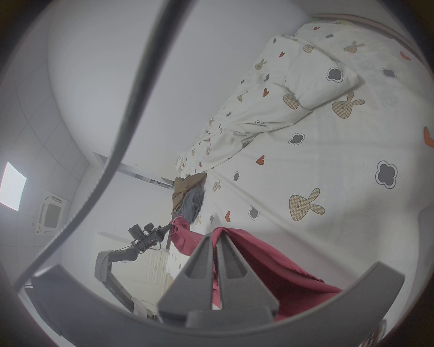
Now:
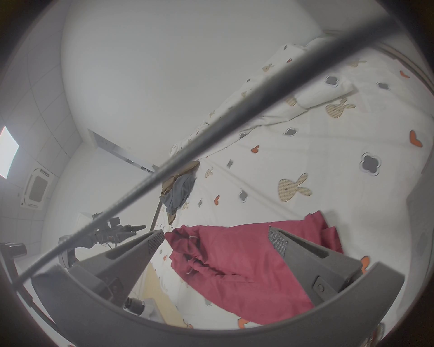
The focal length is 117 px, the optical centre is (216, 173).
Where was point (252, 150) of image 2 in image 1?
[257, 162]
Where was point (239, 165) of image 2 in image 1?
[246, 179]
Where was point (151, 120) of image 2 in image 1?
[152, 136]
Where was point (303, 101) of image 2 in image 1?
[306, 102]
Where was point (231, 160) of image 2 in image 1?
[237, 173]
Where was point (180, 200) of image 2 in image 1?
[192, 215]
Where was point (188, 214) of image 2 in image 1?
[202, 230]
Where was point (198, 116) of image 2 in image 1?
[198, 126]
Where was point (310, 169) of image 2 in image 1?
[322, 183]
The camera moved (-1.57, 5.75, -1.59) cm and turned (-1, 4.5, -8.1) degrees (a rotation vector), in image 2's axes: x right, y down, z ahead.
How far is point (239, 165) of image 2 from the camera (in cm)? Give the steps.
Match in image 1: (246, 179)
Lens distortion: small
With the camera's turn undone = (246, 179) rotated by (1, -4.5, 8.1) degrees = (235, 180)
Disparity in y = 180 - 165 = 15 px
Pixels from centre = 180 - 173 = 7 px
Depth = (focal length × move down - pixels from centre × move ahead) / disparity = (117 × 5.75 - 7 × (-1.59)) / 15 = (672.75 - (-11.13)) / 15 = 683.88 / 15 = 45.6 cm
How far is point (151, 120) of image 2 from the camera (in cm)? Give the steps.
Match in image 1: (152, 136)
Lens distortion: too large to triangulate
Depth ≈ 126.5 cm
